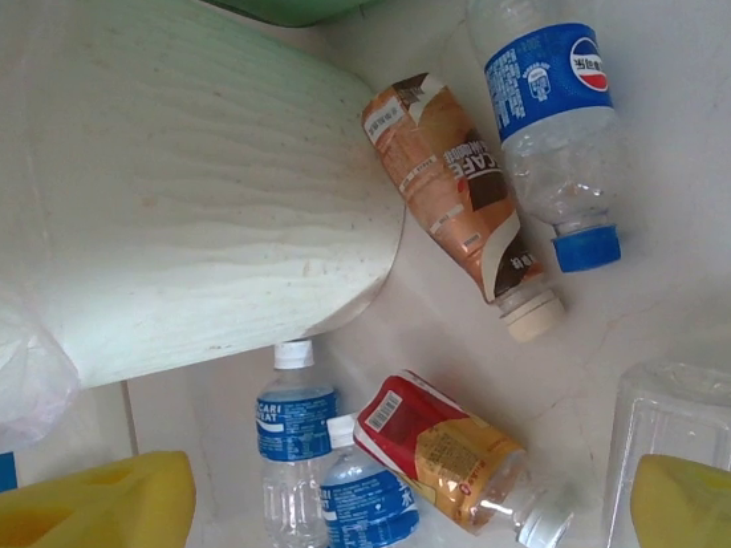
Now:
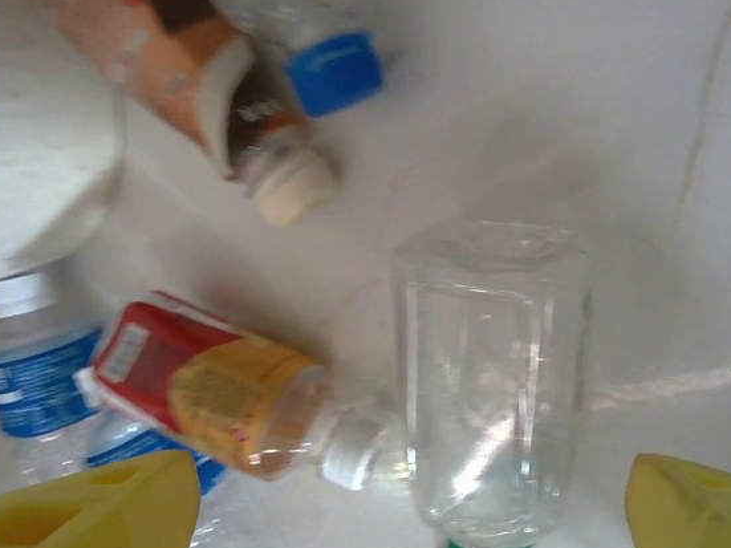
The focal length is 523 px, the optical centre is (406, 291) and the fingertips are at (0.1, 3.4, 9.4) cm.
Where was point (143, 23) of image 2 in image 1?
[461, 200]
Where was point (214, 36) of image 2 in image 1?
[501, 211]
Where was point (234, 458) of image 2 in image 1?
[453, 508]
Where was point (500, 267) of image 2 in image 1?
[705, 400]
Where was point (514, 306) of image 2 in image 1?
[715, 430]
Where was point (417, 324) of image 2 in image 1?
[632, 431]
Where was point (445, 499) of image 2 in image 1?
out of view
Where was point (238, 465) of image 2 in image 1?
[453, 515]
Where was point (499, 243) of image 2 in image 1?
[698, 382]
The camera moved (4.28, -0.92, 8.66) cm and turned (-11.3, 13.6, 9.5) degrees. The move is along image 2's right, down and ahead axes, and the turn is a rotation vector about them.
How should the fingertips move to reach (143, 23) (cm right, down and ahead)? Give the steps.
Match in image 1: (461, 200)
Lens distortion: small
Without the rotation = (461, 200) rotated by (11.3, -13.6, -9.5) degrees = (310, 90)
Shift in x = 310 - 143 = 167 px
Pixels from centre = 310 - 406 = -96 px
Depth = (focal length × move right - pixels from centre × move ahead) / shift = (523 × 4.28 - (-96) × 8.66) / 167 = (2238.44 - (-831.36)) / 167 = 3069.8 / 167 = 18.4 cm
Right of the camera ≈ -9.3 cm
Down from the camera ≈ -9.6 cm
From the fingertips = (right, down, depth) - fingertips = (-9.3, -9.6, 18.4) - (0.1, 3.4, 9.4) = (-9.4, -13.0, 9.0) cm
Is that point where the fingertips would close? no
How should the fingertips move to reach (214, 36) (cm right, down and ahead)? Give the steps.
Match in image 1: (501, 211)
Lens distortion: small
Without the rotation = (501, 211) rotated by (11.3, -13.6, -9.5) degrees = (354, 97)
Shift in x = 354 - 214 = 140 px
Pixels from centre = 354 - 406 = -52 px
Depth = (focal length × move right - pixels from centre × move ahead) / shift = (523 × 4.28 - (-52) × 8.66) / 140 = (2238.44 - (-450.32)) / 140 = 2688.76 / 140 = 19.2 cm
Right of the camera = (x - centre x) × depth / focal length = (214 - 406) × 19.2 / 523 = -7.0 cm
Down from the camera = (y - centre y) × depth / focal length = (36 - 291) × 19.2 / 523 = -9.4 cm
From the fingertips = (right, down, depth) - fingertips = (-7.0, -9.4, 19.2) - (0.1, 3.4, 9.4) = (-7.1, -12.8, 9.8) cm
Is that point where the fingertips would close? no
